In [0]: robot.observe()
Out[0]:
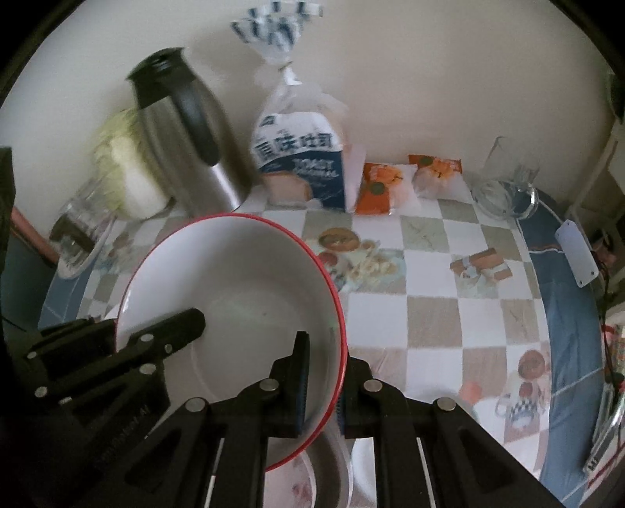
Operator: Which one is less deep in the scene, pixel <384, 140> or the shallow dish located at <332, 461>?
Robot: The shallow dish located at <332, 461> is nearer.
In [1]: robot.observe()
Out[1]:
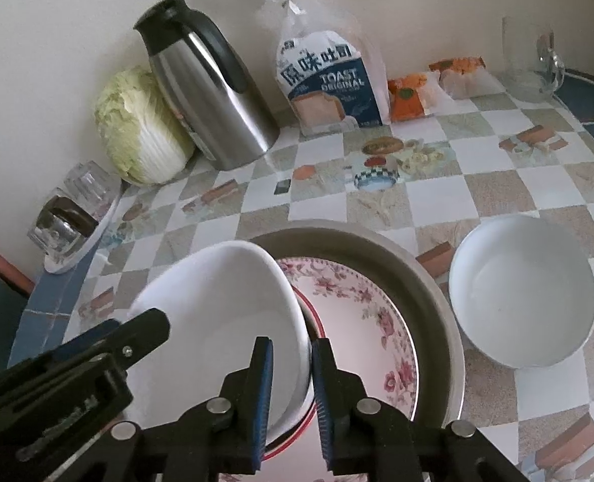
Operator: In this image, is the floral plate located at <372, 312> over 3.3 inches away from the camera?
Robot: Yep.
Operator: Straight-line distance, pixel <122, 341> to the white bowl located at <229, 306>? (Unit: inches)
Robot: Looks like 2.7 inches.
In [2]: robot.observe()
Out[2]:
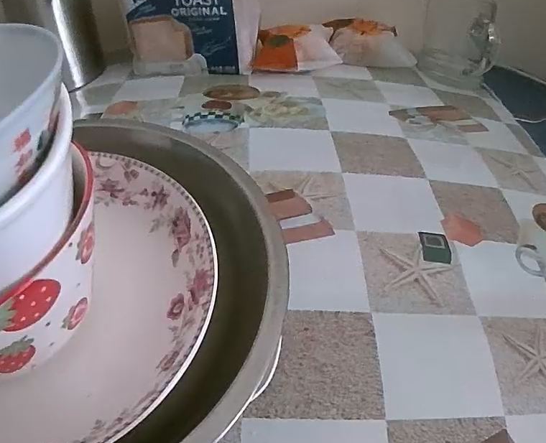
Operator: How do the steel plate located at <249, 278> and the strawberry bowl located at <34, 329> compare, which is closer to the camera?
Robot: The strawberry bowl is closest.
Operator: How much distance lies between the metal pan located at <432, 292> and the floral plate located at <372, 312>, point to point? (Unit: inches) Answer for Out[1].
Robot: My estimate is 1.7 inches.
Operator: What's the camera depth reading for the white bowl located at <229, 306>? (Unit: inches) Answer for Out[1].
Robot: Estimated at 6.6 inches.
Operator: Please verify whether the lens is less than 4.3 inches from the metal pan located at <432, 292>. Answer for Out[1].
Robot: Nope.
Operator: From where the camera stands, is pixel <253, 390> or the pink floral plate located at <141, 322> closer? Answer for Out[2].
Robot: Pixel <253, 390> is closest.
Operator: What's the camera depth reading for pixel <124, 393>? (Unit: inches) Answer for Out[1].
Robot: Roughly 3.1 inches.
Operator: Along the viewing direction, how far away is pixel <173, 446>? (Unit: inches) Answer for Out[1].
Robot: The camera is 2.2 inches from pixel <173, 446>.
